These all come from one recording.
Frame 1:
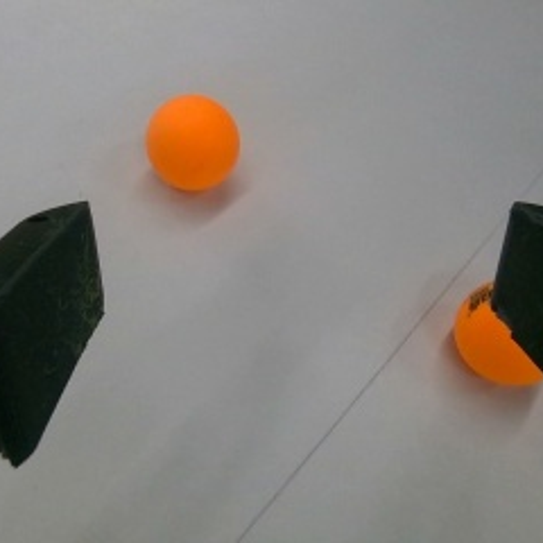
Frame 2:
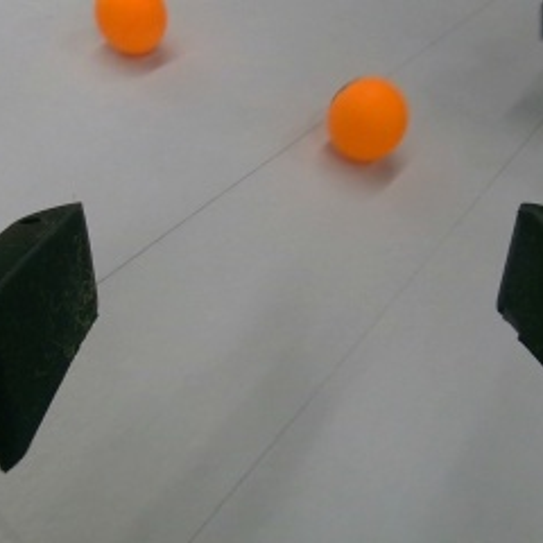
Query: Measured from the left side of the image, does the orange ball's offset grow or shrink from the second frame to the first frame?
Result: shrink
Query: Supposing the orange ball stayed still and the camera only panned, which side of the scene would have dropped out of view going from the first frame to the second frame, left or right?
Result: right
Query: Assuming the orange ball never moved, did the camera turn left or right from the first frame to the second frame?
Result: left
